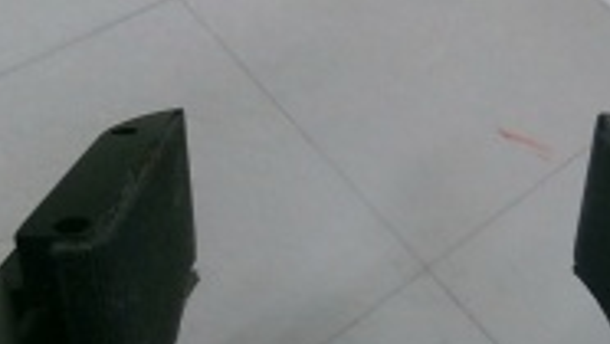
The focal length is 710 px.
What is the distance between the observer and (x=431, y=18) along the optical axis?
182 mm

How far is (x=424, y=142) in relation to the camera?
0.528 ft

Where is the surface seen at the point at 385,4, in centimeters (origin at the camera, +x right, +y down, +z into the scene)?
(2.1, -4.2, 18.3)

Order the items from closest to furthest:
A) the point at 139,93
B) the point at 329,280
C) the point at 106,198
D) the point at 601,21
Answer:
the point at 106,198 → the point at 329,280 → the point at 139,93 → the point at 601,21

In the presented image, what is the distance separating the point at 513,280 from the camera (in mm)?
144

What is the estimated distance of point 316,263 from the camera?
0.14 m

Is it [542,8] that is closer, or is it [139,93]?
[139,93]

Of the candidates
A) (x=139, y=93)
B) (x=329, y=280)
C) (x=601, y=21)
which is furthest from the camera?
(x=601, y=21)

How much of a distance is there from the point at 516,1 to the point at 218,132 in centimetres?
8.8

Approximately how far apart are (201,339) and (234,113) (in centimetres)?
5.3

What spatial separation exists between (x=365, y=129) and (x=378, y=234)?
27mm

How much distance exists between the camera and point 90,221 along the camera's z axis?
0.265ft

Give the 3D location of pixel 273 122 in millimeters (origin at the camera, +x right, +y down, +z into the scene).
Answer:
(-7, -11, 161)

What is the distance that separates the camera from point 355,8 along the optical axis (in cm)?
18.2

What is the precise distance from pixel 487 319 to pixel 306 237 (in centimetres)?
4.0

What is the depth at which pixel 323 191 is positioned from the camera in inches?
5.99

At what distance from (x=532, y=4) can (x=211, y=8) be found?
0.08m

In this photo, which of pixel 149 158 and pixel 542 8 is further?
pixel 542 8

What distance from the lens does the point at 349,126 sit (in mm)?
162

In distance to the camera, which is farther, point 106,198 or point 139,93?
point 139,93

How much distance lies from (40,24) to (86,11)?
11 millimetres

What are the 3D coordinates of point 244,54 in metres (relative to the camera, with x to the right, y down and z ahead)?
(-0.014, -0.027, 0.171)

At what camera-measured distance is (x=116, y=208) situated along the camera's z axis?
8.4 centimetres
